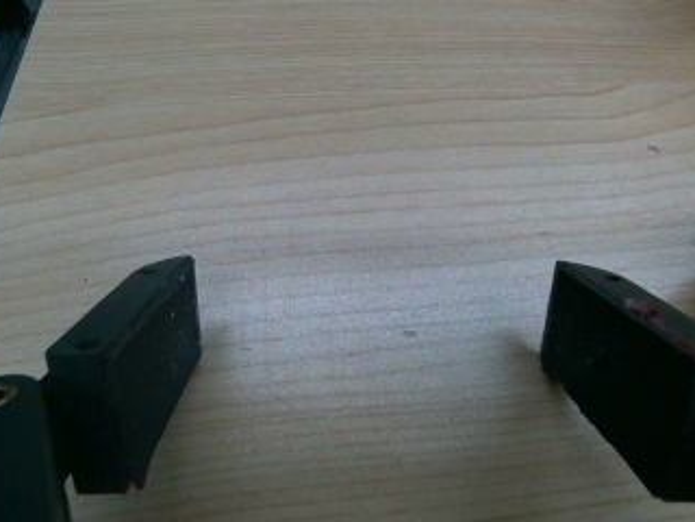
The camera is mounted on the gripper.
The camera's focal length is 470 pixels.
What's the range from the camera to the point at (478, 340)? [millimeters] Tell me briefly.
It's about 106 mm away.
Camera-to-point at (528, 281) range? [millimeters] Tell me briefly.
Maybe 114 mm.
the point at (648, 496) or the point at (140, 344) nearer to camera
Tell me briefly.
The point at (140, 344) is closer to the camera.
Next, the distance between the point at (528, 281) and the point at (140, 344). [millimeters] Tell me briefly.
That's roughly 87 mm.
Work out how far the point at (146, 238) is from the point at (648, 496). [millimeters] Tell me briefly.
They're about 121 mm apart.
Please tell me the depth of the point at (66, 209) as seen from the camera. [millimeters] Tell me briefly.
117 mm from the camera.
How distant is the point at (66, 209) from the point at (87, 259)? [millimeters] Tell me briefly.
Close to 17 mm.
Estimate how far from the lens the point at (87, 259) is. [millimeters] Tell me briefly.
It's roughly 111 mm from the lens.
